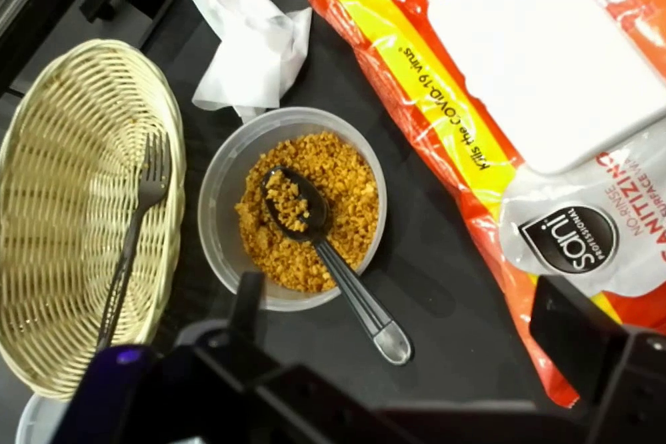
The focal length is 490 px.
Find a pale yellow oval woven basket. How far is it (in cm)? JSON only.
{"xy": [59, 219], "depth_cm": 37.4}
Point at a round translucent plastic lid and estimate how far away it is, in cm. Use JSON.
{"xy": [41, 427], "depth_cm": 37.8}
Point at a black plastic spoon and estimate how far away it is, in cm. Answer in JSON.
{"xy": [343, 270], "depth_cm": 28.4}
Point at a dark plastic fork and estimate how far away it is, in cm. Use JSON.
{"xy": [131, 234], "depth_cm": 33.9}
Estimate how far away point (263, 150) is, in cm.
31.9
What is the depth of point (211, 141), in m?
0.355
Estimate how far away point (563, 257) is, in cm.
22.4
